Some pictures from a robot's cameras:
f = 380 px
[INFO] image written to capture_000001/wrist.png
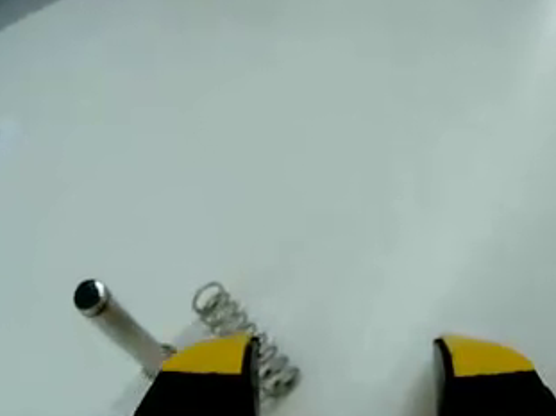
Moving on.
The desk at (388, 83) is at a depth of 26.4 cm.
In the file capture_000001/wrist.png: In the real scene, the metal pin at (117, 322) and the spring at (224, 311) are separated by 5.8 cm, point to point.
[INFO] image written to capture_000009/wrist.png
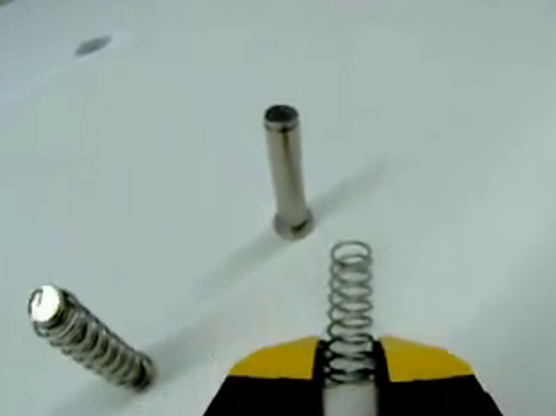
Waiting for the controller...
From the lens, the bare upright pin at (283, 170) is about 12.9 cm away.
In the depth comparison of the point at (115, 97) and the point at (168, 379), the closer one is the point at (168, 379).
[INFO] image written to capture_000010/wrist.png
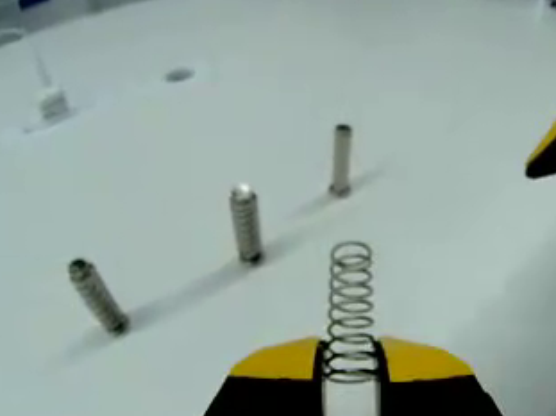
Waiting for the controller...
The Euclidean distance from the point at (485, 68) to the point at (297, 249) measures 43.9 cm.
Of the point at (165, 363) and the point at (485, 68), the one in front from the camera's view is the point at (165, 363).
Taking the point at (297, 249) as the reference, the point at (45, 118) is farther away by 12.0 cm.
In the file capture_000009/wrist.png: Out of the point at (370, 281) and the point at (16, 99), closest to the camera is the point at (370, 281).
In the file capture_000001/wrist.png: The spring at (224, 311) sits 15.4 cm from the camera.
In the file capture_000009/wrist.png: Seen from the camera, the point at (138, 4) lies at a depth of 38.9 cm.
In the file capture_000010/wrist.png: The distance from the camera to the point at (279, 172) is 31.3 cm.
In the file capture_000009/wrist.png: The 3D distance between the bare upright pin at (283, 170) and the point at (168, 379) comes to 8.6 cm.
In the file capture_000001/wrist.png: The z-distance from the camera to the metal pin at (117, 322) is 10.3 cm.
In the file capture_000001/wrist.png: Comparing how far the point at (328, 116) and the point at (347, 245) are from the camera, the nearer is the point at (347, 245).
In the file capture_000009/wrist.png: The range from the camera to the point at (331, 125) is 20.3 cm.
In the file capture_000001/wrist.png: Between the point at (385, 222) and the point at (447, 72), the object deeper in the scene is the point at (447, 72).
